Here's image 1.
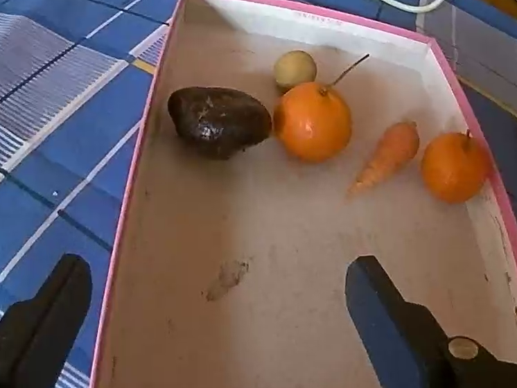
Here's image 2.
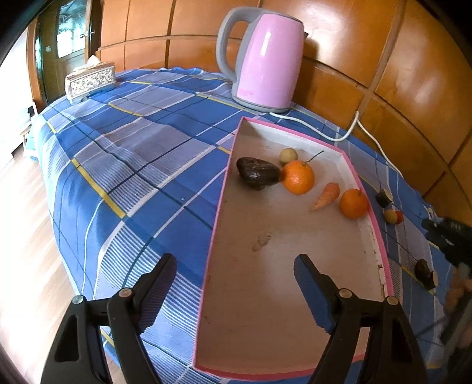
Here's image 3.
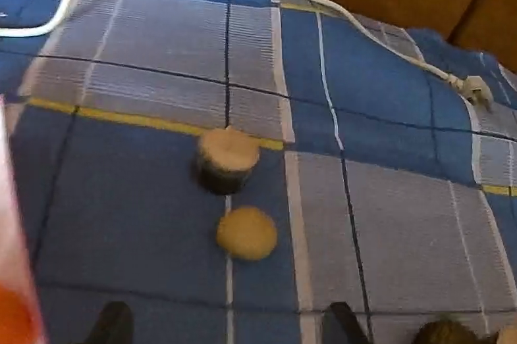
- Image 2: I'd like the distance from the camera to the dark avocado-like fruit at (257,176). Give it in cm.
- 18.4 cm
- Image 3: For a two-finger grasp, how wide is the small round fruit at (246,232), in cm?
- 3.0 cm
